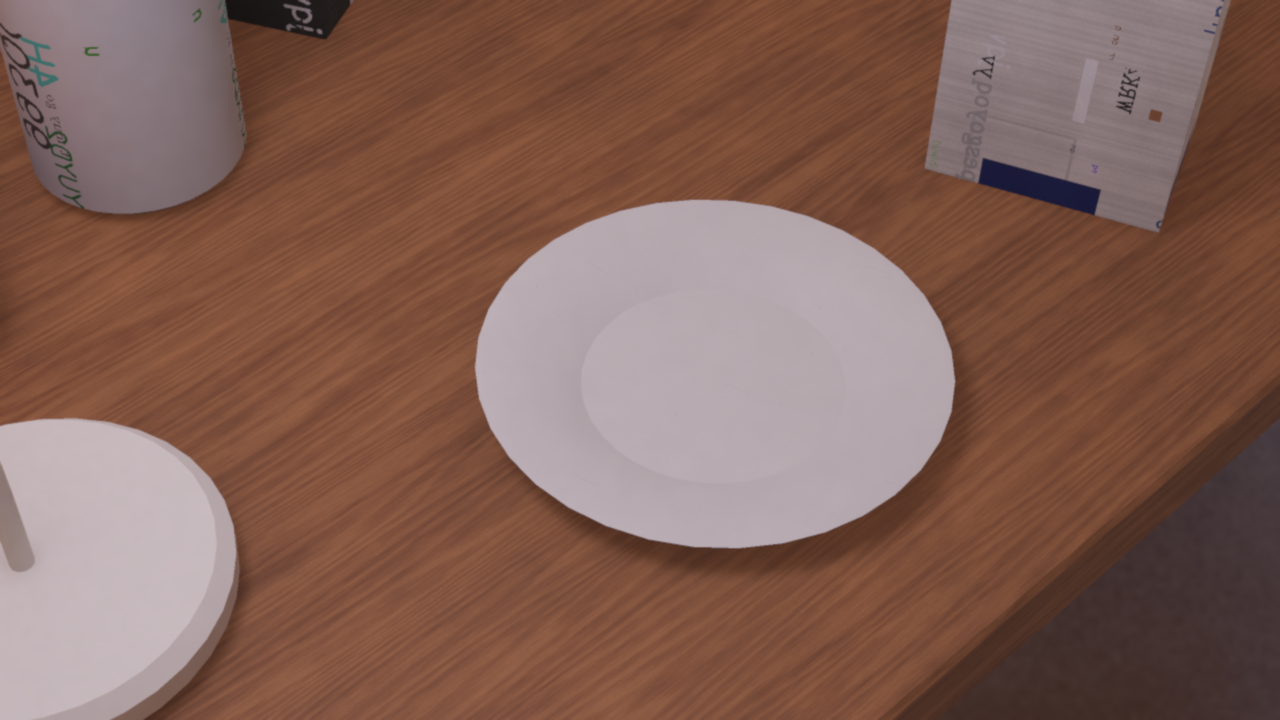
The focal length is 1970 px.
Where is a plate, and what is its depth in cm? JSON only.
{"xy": [715, 373], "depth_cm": 64.9}
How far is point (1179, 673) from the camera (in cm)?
162.1
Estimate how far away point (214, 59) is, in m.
0.68
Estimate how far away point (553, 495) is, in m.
0.60
